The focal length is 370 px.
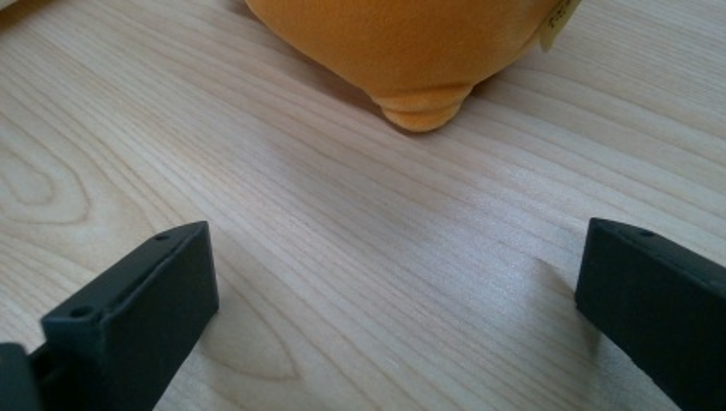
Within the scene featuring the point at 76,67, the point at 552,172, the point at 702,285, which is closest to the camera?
the point at 702,285

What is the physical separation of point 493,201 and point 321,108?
0.209 feet

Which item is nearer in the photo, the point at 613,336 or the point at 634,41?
the point at 613,336

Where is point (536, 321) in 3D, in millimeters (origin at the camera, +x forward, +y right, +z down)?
(95, 45, 30)

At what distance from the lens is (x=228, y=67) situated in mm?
136

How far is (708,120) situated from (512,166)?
71mm

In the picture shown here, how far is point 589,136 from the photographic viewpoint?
0.397 ft

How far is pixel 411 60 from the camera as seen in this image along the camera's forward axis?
0.093 meters

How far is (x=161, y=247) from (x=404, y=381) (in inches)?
2.43

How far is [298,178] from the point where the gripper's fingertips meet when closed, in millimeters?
32

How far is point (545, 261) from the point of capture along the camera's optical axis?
0.102 meters

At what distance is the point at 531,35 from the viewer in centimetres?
9.4

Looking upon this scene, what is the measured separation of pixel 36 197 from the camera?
0.112m

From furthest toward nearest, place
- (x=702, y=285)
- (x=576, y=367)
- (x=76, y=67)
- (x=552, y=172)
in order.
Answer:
(x=76, y=67) → (x=552, y=172) → (x=576, y=367) → (x=702, y=285)

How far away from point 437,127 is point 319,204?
0.154 feet

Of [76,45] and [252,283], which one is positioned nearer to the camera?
[252,283]

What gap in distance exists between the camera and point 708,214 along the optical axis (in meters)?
0.108

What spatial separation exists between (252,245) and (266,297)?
0.050 feet

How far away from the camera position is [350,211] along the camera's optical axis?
0.358 ft

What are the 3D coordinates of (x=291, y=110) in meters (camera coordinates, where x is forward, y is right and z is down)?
(0.126, -0.024, -0.032)

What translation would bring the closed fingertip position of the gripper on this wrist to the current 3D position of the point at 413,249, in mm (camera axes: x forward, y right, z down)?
(-9, 5, 6)

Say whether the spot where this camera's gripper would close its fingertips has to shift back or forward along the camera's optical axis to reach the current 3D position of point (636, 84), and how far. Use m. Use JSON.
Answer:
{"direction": "forward", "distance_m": 0.019}

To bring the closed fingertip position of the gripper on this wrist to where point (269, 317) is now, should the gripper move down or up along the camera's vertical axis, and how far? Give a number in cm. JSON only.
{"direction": "down", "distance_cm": 2.2}

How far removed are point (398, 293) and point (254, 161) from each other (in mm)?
60

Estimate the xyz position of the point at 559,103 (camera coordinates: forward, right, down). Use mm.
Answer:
(127, 68, -35)

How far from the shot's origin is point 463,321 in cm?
9.5

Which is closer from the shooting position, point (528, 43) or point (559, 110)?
point (528, 43)
